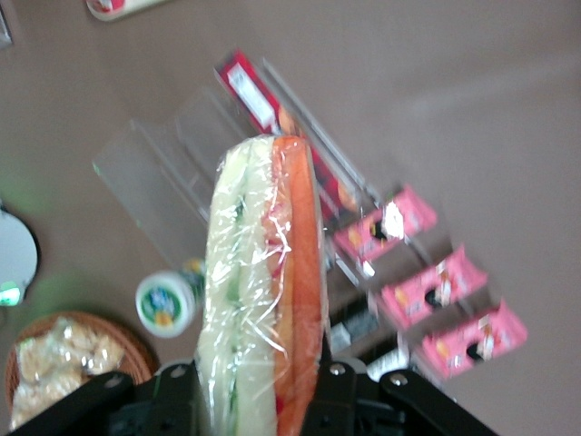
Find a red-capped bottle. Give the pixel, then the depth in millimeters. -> I can't find the red-capped bottle in this picture.
